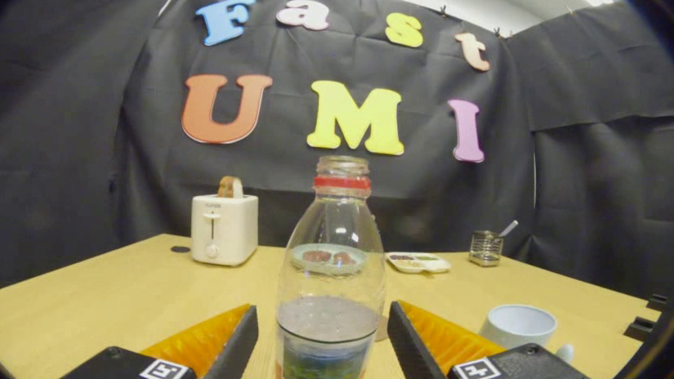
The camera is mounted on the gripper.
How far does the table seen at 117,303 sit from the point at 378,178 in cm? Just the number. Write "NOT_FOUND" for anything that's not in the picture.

82

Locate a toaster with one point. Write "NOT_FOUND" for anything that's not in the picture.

224,229

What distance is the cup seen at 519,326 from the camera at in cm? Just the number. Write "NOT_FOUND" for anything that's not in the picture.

16

